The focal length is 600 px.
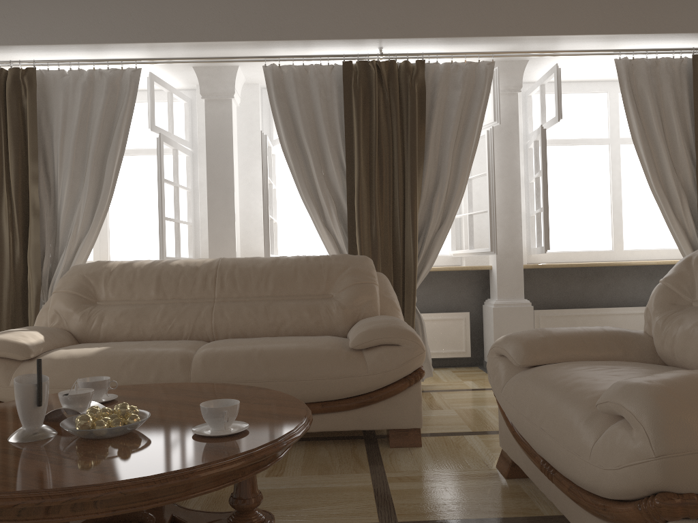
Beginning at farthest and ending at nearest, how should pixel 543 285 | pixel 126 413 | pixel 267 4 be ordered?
pixel 543 285 → pixel 267 4 → pixel 126 413

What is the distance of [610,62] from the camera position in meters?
4.54

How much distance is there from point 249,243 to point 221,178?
605 millimetres

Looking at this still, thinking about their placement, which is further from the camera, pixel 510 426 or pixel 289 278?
pixel 289 278

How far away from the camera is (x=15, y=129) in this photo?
13.0 feet

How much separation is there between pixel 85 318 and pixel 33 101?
1714mm

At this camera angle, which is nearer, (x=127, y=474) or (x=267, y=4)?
(x=127, y=474)

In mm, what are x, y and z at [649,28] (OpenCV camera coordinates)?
(1977, -1537, 3981)

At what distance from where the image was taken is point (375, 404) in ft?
8.97

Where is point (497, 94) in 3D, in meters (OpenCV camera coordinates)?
(1.06, -1.20, 4.32)

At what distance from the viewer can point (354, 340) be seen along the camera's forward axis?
2.74 meters

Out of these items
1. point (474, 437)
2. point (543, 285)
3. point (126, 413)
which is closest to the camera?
point (126, 413)

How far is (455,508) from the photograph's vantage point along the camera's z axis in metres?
2.03

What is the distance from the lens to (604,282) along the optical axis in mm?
4864

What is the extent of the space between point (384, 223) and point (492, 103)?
47.8 inches

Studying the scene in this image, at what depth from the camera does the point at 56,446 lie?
1516 millimetres

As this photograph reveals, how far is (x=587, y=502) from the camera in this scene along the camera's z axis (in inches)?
60.1

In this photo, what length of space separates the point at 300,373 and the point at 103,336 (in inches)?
47.2

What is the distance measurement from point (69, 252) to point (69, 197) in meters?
0.37

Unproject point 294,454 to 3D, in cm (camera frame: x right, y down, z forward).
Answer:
(-24, 85, 267)

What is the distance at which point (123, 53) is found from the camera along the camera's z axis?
406cm

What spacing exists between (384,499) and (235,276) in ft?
5.30

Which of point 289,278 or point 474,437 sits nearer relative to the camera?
point 474,437
